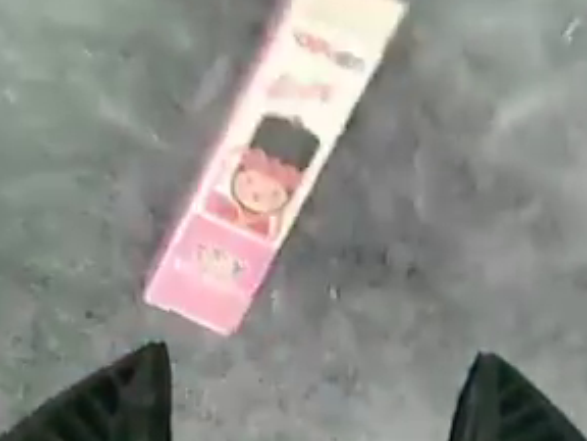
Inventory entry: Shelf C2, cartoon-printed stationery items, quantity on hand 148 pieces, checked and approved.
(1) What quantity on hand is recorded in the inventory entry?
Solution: 148 pieces
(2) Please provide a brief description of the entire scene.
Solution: A long, narrow pink and white item printed with a cartoon character lies on a mottled grey surface. Two dark gripper fingers are visible at the lower corners of the view, and the image is somewhat blurry.
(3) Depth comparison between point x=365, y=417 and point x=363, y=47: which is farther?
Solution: Point x=365, y=417.
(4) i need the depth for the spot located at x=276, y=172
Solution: 14.1 cm.
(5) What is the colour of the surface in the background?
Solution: Mottled grey
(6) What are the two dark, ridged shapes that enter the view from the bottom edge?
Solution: The gripper's fingers
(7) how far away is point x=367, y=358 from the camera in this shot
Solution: 16.5 cm.
